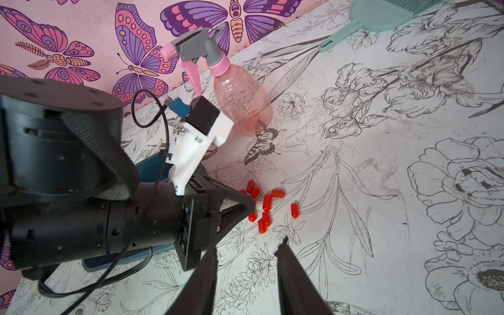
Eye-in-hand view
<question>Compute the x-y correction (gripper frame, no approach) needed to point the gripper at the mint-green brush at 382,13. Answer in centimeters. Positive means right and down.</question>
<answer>[23.7, -15.6]</answer>
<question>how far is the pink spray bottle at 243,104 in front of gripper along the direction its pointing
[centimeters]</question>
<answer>21.9</answer>
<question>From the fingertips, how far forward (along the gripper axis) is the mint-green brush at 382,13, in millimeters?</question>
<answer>325</answer>
